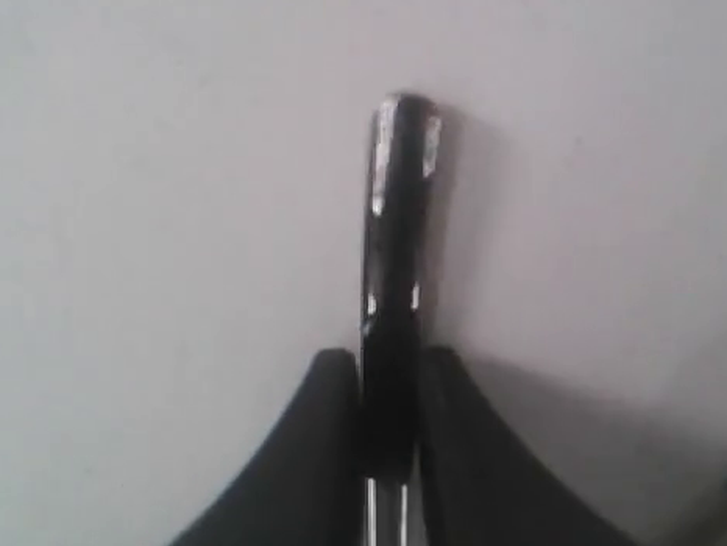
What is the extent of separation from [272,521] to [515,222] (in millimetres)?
67

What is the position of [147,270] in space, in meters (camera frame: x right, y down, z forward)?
(-0.038, 0.000, 0.134)

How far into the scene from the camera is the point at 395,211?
0.116 metres

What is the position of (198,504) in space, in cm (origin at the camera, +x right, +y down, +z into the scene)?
(-3.0, 4.2, 14.2)

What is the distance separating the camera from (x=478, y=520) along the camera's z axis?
8.2cm

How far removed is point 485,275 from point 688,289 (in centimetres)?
3.3

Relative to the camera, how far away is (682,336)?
0.420 feet

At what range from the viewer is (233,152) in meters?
0.129

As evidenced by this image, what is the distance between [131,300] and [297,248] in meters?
0.031

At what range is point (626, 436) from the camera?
132 millimetres

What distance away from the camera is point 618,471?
5.25 inches

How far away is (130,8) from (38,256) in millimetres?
46

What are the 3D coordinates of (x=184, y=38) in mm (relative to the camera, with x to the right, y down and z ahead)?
(-29, -39, 126)

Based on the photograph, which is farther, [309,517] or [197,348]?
[197,348]

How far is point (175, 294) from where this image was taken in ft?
0.443

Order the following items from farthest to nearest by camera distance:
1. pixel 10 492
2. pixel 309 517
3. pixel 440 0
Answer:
pixel 10 492, pixel 440 0, pixel 309 517

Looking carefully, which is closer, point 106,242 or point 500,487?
point 500,487

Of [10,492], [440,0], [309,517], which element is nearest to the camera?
[309,517]

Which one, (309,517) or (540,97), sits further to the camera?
(540,97)

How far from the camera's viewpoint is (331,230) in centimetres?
13.0

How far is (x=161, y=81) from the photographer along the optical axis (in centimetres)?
12.8

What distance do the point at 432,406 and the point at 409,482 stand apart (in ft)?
0.066

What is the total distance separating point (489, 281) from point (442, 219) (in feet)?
0.044
